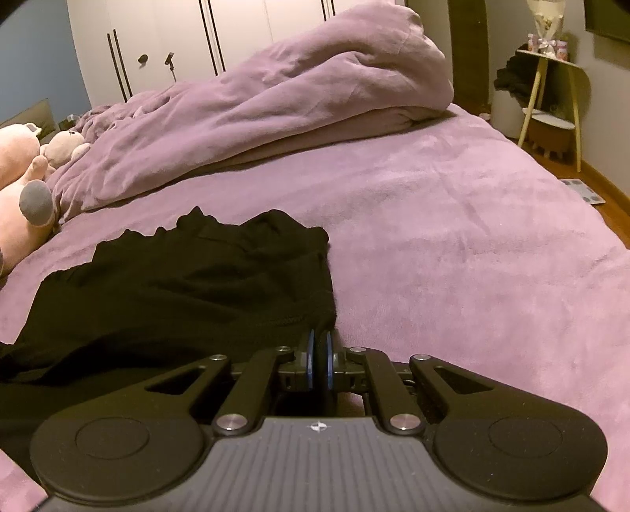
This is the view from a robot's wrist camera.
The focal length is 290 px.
(1) How far does pixel [287, 25] lie from the point of view of this shot?
Solution: 1448 mm
(2) Estimate how far from the lens pixel [182, 414] is.
Solution: 56 mm
(3) How far away from the viewer does pixel [493, 100] sit?
Solution: 1619 mm
(4) How much distance separates the camera from pixel [130, 483]?
Solution: 32 mm
(5) Can you tell how far pixel [240, 289] is from the camera?
Solution: 227 mm
